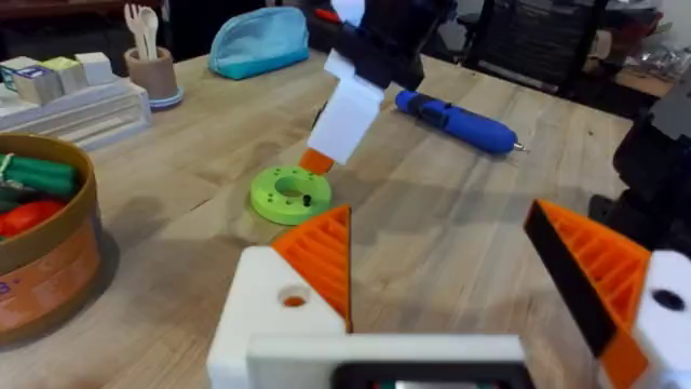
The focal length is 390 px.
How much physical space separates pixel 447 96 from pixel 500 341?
0.727m

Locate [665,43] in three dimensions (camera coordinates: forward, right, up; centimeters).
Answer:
(152.3, 125.3, 59.9)

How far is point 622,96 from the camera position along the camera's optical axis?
4.720 ft

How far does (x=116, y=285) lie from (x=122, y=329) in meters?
0.044

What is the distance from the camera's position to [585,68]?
1526 mm

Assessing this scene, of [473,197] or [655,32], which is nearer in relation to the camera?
[473,197]

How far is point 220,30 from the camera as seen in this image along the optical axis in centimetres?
64.2

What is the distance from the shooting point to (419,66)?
0.283m

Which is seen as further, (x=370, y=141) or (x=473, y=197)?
(x=370, y=141)

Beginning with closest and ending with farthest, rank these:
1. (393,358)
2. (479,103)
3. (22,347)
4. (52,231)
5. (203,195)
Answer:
1. (393,358)
2. (52,231)
3. (22,347)
4. (203,195)
5. (479,103)

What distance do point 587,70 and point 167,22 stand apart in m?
2.256

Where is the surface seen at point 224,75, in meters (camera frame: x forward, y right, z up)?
(0.675, -0.203, 0.212)

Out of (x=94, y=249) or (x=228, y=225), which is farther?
(x=228, y=225)

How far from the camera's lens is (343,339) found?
0.105 metres

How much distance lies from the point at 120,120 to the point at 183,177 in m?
0.127

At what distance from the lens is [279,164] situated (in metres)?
0.498

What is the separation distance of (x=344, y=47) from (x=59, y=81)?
1.196 feet

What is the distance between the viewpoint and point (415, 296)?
0.362 metres

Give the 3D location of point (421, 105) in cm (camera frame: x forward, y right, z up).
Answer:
(63.8, 12.9, 15.1)

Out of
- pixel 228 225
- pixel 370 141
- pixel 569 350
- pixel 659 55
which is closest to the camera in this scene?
pixel 569 350

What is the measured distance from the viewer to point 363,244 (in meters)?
0.405

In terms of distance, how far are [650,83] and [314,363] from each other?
1.749m

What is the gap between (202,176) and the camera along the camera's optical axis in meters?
0.455
